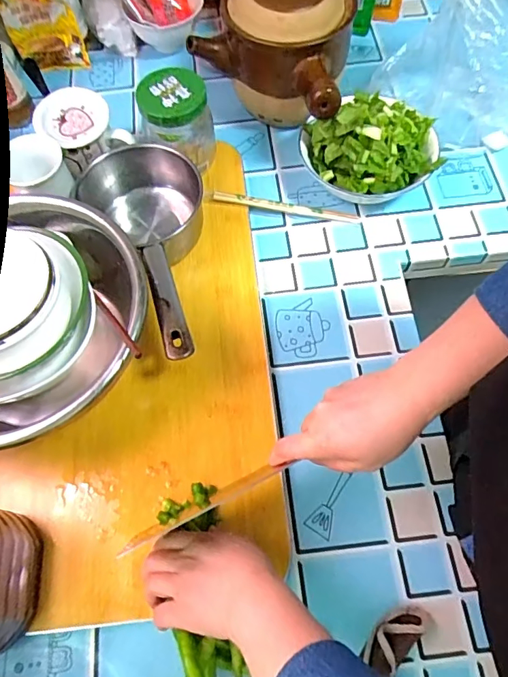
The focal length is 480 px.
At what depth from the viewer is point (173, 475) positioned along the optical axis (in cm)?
50.8

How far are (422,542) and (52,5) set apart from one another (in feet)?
2.949

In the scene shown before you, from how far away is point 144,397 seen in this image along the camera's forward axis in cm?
54.1

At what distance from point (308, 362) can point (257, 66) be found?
395mm

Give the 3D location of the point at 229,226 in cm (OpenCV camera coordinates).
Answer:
(-3.3, -15.1, 65.1)

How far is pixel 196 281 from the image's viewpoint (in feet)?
2.023

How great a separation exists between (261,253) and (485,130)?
14.94 inches

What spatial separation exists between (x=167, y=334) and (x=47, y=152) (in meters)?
0.311

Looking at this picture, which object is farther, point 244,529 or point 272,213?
point 272,213

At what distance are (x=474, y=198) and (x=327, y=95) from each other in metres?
0.254

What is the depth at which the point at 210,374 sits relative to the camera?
1.809 ft

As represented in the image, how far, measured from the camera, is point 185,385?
0.545 metres

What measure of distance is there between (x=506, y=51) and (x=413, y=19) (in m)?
0.354

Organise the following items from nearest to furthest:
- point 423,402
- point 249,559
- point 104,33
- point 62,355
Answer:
point 423,402
point 249,559
point 62,355
point 104,33

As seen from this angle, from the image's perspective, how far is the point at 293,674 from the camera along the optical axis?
282mm

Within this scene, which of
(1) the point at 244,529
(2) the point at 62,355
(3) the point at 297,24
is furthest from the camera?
(3) the point at 297,24

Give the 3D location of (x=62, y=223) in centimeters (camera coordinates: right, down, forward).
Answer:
(-21.8, -13.1, 54.9)

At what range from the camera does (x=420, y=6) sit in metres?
0.873

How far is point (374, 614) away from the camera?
0.459 metres

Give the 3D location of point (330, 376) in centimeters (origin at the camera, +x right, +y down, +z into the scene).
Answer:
(9.0, 4.5, 56.6)

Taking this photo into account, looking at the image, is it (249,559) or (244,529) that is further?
(244,529)

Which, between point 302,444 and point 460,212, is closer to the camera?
point 302,444

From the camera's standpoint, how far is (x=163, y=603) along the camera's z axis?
419 millimetres
